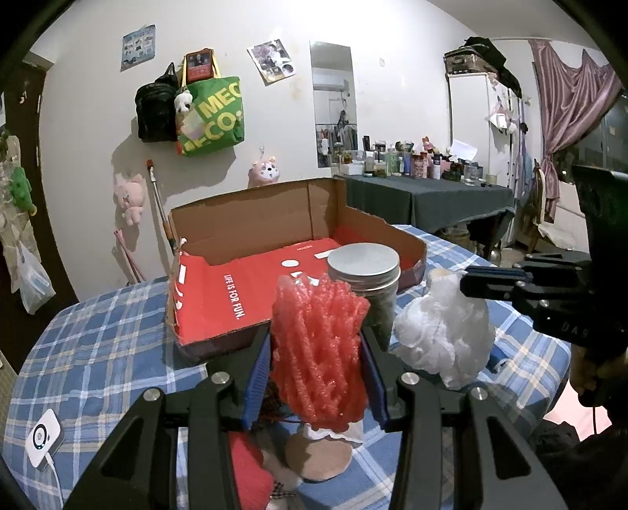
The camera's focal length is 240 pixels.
1. Need depth of the surface at [301, 187] from the camera.
475 millimeters
2. Camera-to-surface at [379, 211] range?
1085 millimeters
3. The surface at [314, 449] is less than 300 millimeters from camera, true?
yes
4. How far from the camera would you say the surface at [235, 166] is?
1160 millimeters
5. Work out how far the surface at [394, 71] is from the camera's viewpoint.
1208 millimeters
6. Distance from the surface at [205, 260] to the surface at [314, 449]?
402 millimeters
7. From where this photo was taken, how far away is the surface at [259, 232]?
476 millimeters
